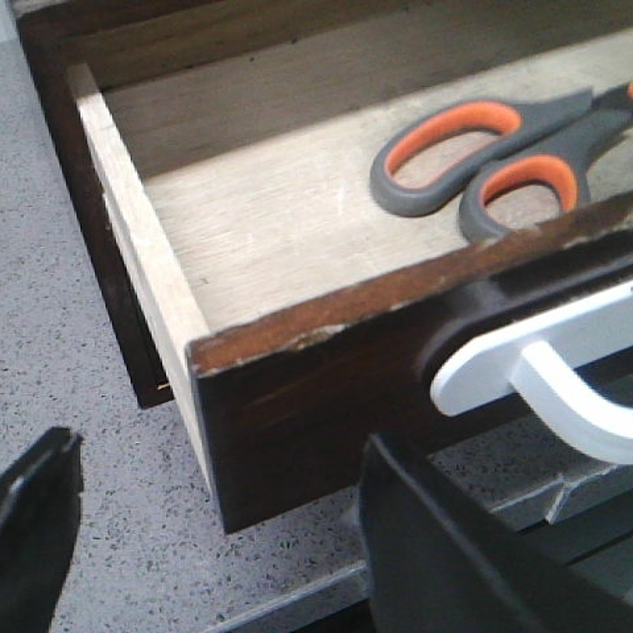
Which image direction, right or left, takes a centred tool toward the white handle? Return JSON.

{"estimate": "right"}

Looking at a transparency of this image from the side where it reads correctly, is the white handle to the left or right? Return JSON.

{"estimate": "right"}

